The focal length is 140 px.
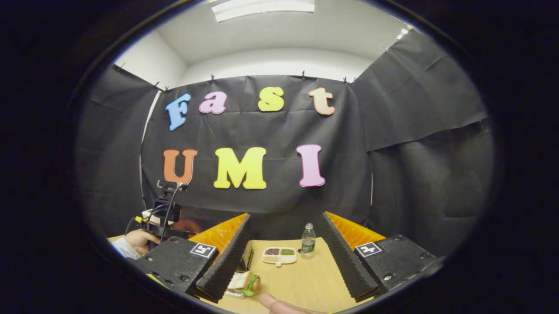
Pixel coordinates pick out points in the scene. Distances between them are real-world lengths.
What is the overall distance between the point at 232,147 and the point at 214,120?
12.05 inches

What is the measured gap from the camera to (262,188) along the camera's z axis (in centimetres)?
88.4

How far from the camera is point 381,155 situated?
2.385 ft

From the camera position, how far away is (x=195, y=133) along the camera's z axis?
0.92 m

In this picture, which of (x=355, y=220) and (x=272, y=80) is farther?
(x=272, y=80)

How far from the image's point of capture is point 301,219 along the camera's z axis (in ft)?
2.76

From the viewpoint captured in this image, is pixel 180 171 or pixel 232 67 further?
pixel 232 67

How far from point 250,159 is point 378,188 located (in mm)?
867

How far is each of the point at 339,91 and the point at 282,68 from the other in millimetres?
591

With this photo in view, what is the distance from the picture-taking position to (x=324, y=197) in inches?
33.97

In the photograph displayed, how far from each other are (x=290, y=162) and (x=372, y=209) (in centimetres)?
67.6

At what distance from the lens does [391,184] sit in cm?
61.7

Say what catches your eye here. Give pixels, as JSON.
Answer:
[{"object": "small plate", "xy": [238, 295]}, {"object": "light sleeve", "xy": [125, 248]}]

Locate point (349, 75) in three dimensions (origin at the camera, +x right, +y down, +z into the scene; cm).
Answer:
(67.7, -97.5, 106.0)

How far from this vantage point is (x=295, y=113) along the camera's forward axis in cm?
95.7

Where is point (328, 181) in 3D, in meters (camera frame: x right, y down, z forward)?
(0.303, 0.158, 0.881)

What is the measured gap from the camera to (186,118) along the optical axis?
89.7cm
